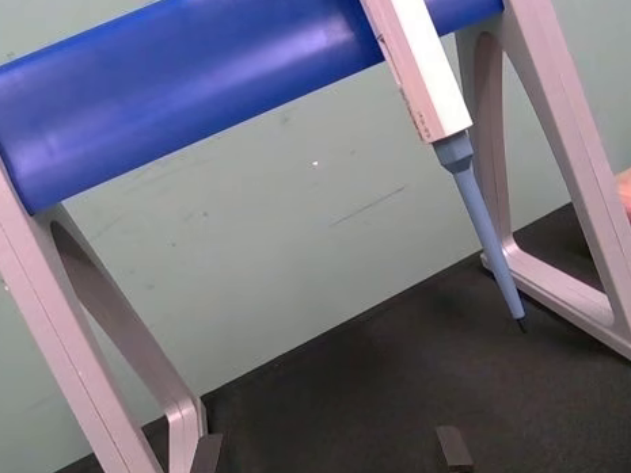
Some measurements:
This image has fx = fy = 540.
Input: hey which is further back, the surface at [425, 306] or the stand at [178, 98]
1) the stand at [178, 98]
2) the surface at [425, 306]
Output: 2
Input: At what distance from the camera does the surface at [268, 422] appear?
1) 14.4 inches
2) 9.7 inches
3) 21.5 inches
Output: 1
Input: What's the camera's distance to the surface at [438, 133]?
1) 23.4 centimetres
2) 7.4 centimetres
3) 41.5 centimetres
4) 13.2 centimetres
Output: 1
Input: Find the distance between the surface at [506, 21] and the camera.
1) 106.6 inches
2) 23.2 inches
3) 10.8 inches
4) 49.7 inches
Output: 3
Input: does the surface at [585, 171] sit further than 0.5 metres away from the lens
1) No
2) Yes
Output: 1
